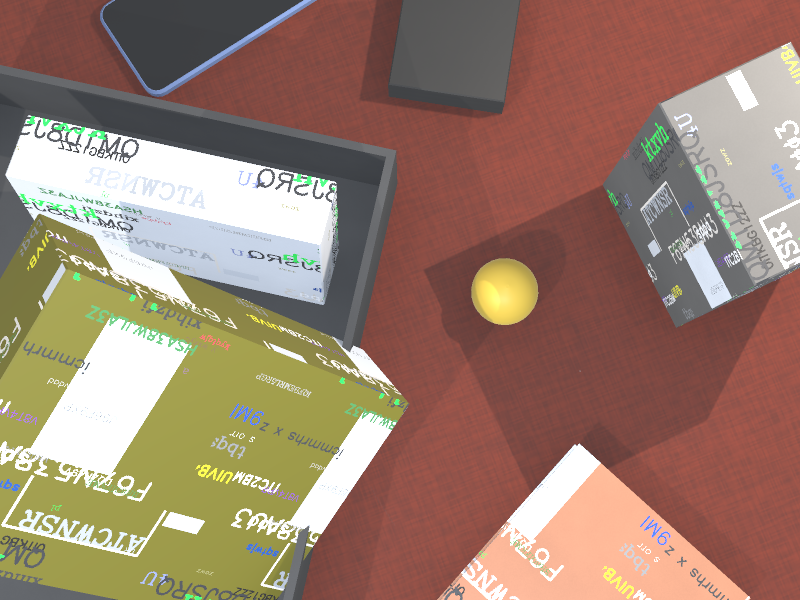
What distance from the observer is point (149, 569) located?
580mm

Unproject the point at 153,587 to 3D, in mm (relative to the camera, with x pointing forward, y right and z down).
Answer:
(587, -125, 146)

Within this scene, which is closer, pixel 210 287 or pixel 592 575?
pixel 210 287

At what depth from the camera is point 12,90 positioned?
68.6 centimetres

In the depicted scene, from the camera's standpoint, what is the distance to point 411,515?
0.690 metres

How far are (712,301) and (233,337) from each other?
25.7 centimetres

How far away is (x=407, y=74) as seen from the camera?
0.705 m

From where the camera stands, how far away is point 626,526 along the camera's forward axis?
0.670 metres

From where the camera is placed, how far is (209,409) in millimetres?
550

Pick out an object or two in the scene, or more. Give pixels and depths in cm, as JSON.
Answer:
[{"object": "ball", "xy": [504, 291], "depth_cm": 67.0}]

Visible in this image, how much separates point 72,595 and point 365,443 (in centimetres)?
21.5

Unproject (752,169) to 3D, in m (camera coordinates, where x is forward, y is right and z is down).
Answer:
(0.554, 0.169, -0.063)

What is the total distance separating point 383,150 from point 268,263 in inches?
3.57

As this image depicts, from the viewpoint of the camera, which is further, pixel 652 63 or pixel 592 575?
pixel 652 63

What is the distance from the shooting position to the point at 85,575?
0.563 metres

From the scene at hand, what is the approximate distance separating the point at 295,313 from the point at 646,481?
0.235 metres

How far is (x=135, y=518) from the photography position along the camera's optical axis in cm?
56.1
